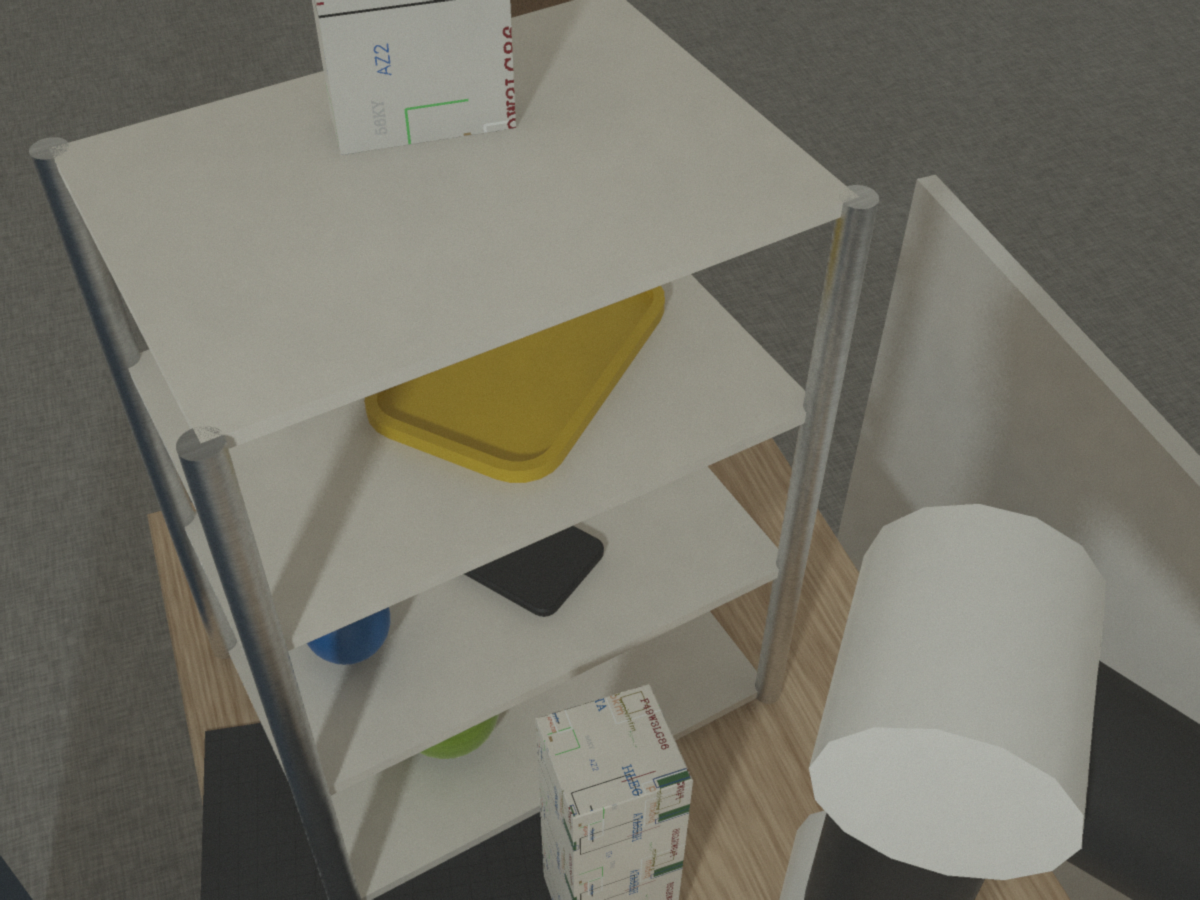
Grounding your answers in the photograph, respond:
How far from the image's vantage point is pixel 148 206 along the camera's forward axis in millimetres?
671

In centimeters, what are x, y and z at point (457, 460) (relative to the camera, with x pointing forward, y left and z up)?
(75.6, 8.2, -0.6)

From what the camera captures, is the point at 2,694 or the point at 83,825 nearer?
the point at 83,825

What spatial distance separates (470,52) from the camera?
2.230ft

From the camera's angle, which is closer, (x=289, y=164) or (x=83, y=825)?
(x=289, y=164)

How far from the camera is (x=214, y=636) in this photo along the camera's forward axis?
40.23 inches

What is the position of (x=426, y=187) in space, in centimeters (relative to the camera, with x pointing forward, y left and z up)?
(68.4, 9.1, 13.7)

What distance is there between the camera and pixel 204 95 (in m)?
2.86

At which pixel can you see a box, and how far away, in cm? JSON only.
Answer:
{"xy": [612, 800], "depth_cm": 73.2}

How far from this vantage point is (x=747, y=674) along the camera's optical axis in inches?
40.47

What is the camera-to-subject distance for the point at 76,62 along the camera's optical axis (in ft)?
9.68

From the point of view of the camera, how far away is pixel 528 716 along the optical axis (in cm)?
100.1

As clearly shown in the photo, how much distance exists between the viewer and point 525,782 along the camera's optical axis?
0.96 meters

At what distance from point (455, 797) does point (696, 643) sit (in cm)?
22.7

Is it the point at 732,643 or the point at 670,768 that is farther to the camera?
the point at 732,643

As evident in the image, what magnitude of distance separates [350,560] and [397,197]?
196mm

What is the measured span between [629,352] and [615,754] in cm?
24.3

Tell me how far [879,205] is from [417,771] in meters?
1.92
